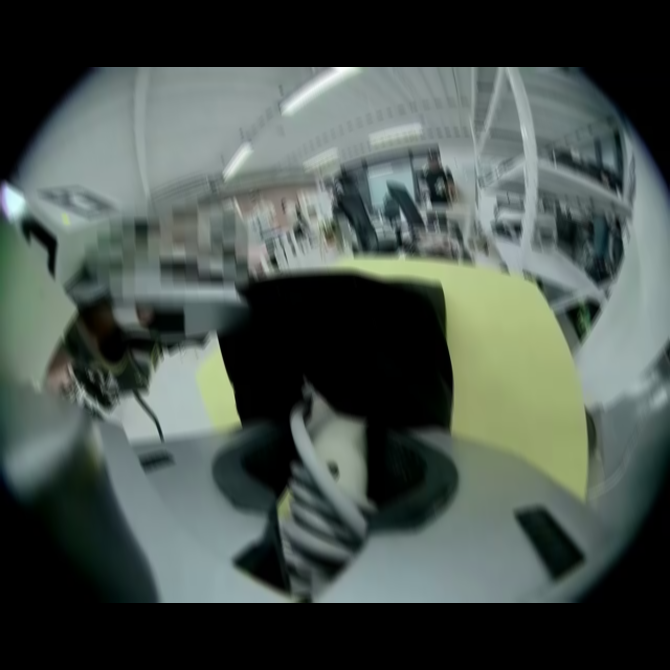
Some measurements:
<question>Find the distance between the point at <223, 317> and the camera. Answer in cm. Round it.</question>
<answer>9 cm.</answer>
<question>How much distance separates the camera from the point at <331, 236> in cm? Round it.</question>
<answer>I'd say 328 cm.</answer>
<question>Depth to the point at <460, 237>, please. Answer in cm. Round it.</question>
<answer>73 cm.</answer>
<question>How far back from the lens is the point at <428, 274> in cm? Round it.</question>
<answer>Its depth is about 35 cm.</answer>
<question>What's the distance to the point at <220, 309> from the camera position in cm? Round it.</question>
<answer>Depth: 8 cm.</answer>
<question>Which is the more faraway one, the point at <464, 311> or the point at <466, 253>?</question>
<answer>The point at <466, 253> is more distant.</answer>
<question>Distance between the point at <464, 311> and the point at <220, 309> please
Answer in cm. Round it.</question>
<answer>Looks like 34 cm.</answer>
